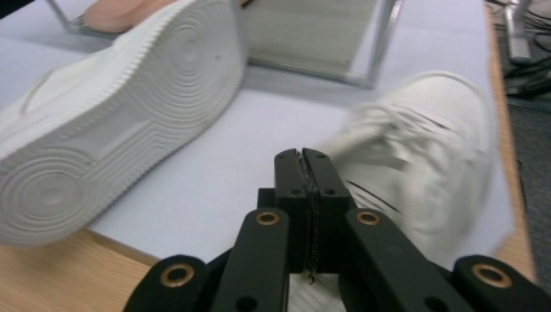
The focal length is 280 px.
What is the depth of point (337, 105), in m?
0.30
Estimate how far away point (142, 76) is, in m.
0.22
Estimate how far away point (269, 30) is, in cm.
39.0
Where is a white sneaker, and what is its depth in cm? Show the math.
Location: (122, 105)
Endpoints: (72, 65), (152, 165)
Span in the image = √((152 − 72)² + (165 − 65)²) = 128 px
Real span ≈ 10.6 cm
Depth = focal length × real span / span in the image = 280 × 10.6 / 128 = 23.2 cm
